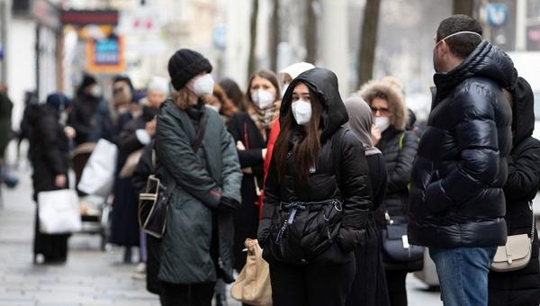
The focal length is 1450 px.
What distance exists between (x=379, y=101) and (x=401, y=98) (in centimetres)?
15

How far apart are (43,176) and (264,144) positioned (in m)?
4.79

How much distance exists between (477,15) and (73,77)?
2477cm

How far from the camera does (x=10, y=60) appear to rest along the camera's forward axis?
1647 inches

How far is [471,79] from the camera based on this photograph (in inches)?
283

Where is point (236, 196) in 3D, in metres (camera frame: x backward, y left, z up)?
(-9.14, 0.21, -0.28)

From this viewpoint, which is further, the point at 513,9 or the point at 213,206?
the point at 513,9

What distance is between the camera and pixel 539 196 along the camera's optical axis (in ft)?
41.5

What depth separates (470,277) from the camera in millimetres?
7246

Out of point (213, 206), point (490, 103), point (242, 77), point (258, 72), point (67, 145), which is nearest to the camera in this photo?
point (490, 103)

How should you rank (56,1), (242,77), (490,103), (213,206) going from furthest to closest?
(242,77) > (56,1) > (213,206) > (490,103)

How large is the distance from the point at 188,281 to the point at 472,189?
2477 mm

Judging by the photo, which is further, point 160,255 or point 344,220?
point 160,255

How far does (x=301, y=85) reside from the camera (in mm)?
7352

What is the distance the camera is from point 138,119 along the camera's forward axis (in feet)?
46.6

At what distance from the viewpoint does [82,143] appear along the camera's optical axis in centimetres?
2272

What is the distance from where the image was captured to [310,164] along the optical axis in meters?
7.28

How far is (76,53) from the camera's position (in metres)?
48.0

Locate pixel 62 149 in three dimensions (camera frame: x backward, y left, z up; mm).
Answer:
(-14922, 2140, 32)

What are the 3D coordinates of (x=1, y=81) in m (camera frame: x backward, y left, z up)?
(-34.66, 6.44, 1.71)

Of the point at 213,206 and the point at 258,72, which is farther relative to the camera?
the point at 258,72

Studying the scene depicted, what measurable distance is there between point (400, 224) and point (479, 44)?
2.31 metres

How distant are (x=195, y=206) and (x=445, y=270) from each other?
2.19 m
